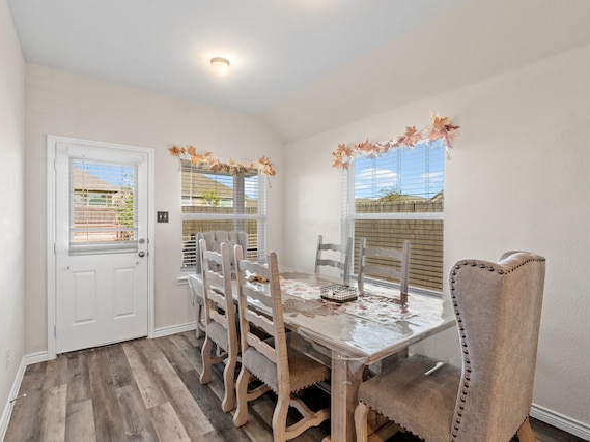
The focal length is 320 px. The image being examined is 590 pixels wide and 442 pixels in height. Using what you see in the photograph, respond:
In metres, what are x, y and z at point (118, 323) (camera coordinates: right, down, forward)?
(-1.74, 1.01, 3.12)

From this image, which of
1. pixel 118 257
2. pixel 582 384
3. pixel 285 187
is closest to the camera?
pixel 582 384

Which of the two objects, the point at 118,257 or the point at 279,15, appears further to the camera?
the point at 118,257

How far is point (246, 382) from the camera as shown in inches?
75.3

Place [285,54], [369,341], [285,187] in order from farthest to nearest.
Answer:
[285,187] → [285,54] → [369,341]

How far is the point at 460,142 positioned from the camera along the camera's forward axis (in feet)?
8.21

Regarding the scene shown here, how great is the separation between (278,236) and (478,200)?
2470 millimetres

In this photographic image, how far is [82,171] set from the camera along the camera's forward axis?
2951 mm

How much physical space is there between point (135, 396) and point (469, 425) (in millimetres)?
2095

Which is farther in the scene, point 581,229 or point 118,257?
point 118,257

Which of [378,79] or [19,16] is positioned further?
[378,79]

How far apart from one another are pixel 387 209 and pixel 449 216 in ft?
2.17

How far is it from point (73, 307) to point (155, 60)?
2.31 meters

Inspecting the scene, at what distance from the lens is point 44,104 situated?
2.73 metres

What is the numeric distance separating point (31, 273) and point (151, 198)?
1.19 m

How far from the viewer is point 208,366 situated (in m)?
2.39

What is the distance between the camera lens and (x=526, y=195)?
2159mm

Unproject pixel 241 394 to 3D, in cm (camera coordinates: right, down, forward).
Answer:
(-32, 104, 190)

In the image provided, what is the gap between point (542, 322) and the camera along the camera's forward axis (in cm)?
208

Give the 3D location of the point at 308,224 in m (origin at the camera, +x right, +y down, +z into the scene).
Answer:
(0.16, 0.04, 3.96)

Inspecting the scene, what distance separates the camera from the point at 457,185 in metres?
2.54

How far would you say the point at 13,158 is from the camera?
2213 millimetres

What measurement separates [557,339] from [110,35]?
362cm
